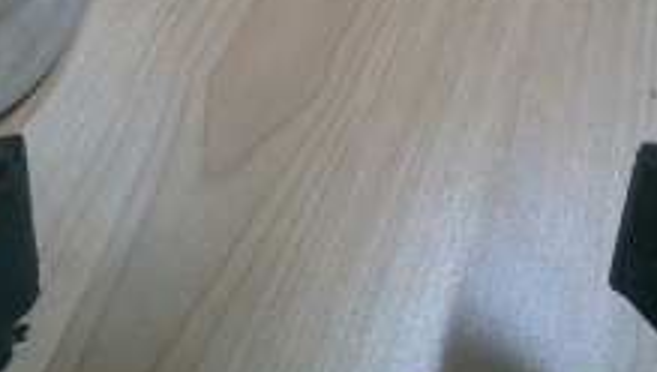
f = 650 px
Which is more close to camera, pixel (406, 211) or pixel (142, 337)?
Answer: Checking pixel (406, 211) against pixel (142, 337), the one with less depth is pixel (142, 337).
Am I right that pixel (175, 364) is closer to the camera than pixel (574, 232), or not? (yes/no)
Answer: Yes.
Which one is more in the foreground, pixel (61, 334) or pixel (175, 13)?
Answer: Between pixel (61, 334) and pixel (175, 13), the one that comes first in depth is pixel (61, 334).
How far into the scene is pixel (88, 367), counting from the camera?
Answer: Pixel (88, 367) appears at a camera distance of 4.1 in.
I'm wondering how far pixel (175, 13) is from pixel (61, 334).
Answer: Measured in 3D, the distance from pixel (61, 334) to pixel (175, 13) is 2.9 in.
